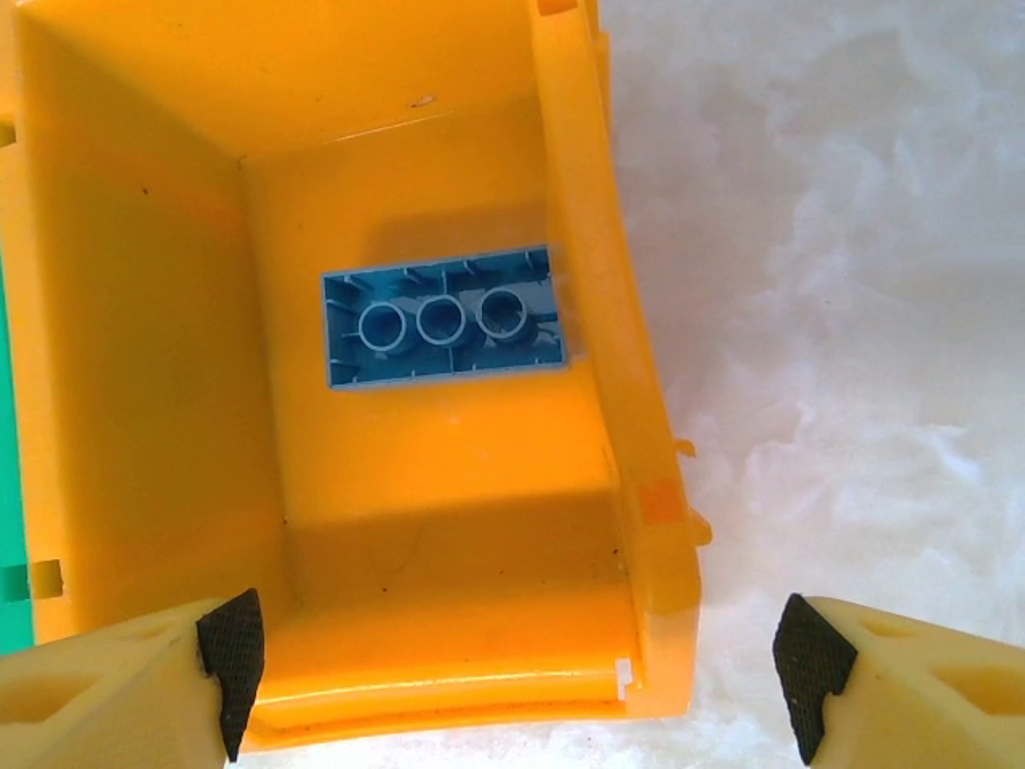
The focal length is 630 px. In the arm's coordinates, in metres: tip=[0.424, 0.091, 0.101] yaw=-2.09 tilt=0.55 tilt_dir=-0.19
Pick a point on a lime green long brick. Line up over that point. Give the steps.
Lime green long brick: pixel (16, 607)
Going straight down, the gripper lands at: (574, 536)
Offset right in the image ≈ -0.100 m
Offset up in the image ≈ -0.005 m
Image right, in the arm's axes = (cos(yaw), sin(yaw)) = (cos(-2.09), sin(-2.09)) = (-0.496, -0.868)
Image up, in the arm's axes = (-sin(yaw), cos(yaw)) = (0.868, -0.496)
Move = offset right × image right + offset up × image up = -0.100 × (-0.496, -0.868) + (-0.005) × (0.868, -0.496) = (0.045, 0.089) m
Target = tip + move = (0.424, 0.091) + (0.045, 0.089) = (0.469, 0.180) m
Distance to move = √(0.045² + 0.089²) = 0.100 m
Lined up to begin with (within 0.02 m)? 0.100 ≥ 0.02, so no
